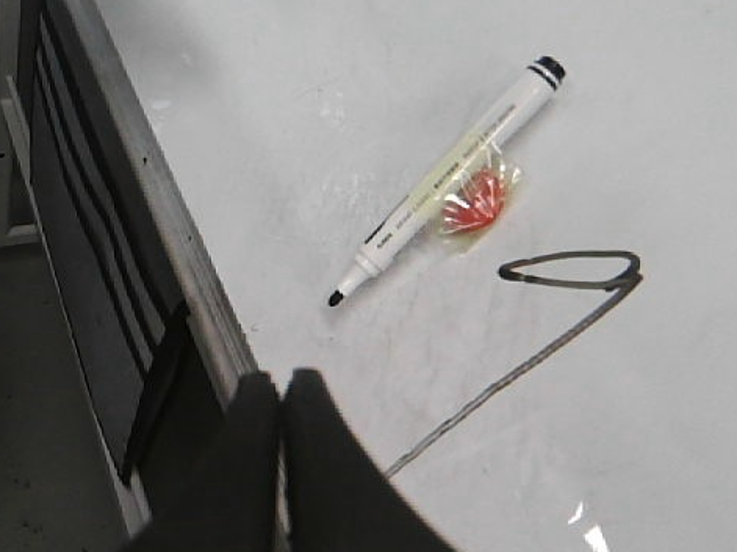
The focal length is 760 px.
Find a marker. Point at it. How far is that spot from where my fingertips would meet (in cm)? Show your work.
Where the fingertips would meet: pixel (290, 424), depth: about 11.7 cm
Marker: pixel (521, 100), depth: about 33.3 cm
Ahead = object depth - fingertip depth = 33.3 - 11.7 = 21.6 cm
Right of the fingertips: about 10.1 cm
Down from the fingertips: about -8.2 cm
Total distance = sqrt(ahead^2 + right^2 + down^2) = sqrt(21.6^2 + 10.1^2 + (-8.2)^2) = 25.2 cm
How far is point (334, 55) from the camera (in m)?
0.395
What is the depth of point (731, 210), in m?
0.284
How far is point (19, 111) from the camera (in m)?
1.071
